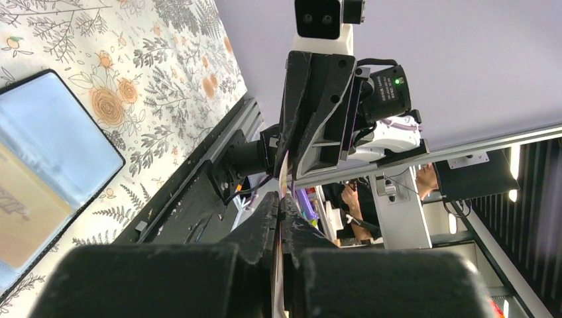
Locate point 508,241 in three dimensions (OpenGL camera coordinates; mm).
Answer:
(3491, -1225, -4346)

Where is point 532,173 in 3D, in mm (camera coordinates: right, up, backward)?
(2983, -133, -3360)

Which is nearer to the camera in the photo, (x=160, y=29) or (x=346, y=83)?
(x=346, y=83)

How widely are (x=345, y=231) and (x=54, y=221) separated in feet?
4.961

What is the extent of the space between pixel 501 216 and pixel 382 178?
184.78 inches

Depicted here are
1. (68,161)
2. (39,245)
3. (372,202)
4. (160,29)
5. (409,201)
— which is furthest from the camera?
(372,202)

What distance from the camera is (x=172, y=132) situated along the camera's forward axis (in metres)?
0.397

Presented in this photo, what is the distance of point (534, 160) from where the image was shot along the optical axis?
3273mm

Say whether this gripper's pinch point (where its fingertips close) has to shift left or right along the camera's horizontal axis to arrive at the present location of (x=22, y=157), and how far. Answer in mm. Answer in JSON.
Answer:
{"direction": "left", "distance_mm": 180}

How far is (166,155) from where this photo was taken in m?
0.374

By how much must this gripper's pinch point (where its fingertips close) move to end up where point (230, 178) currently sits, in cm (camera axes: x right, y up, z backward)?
(-9.1, -1.1, -36.4)

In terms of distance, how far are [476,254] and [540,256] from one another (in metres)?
1.605

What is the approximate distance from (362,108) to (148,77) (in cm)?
27.7

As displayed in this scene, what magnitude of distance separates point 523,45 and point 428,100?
228 millimetres

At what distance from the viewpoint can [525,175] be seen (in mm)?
3498

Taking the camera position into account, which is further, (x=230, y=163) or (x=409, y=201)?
(x=409, y=201)

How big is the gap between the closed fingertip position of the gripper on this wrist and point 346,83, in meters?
0.139

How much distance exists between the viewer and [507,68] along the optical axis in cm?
69.5

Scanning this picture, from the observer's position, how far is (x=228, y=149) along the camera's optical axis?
53.7cm

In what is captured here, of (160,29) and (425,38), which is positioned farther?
(425,38)

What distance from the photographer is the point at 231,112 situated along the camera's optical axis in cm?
62.9

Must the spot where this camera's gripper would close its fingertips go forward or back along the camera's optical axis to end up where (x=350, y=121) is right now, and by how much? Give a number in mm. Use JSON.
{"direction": "forward", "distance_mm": 124}

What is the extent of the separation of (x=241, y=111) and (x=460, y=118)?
59.3 cm

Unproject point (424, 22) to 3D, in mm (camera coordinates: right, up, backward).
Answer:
(335, 330, -665)

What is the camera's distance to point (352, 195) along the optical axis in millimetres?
1482

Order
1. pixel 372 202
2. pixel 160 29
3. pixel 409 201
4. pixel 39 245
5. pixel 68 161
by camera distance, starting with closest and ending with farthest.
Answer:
pixel 39 245, pixel 68 161, pixel 160 29, pixel 409 201, pixel 372 202

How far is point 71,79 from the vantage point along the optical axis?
0.262 meters
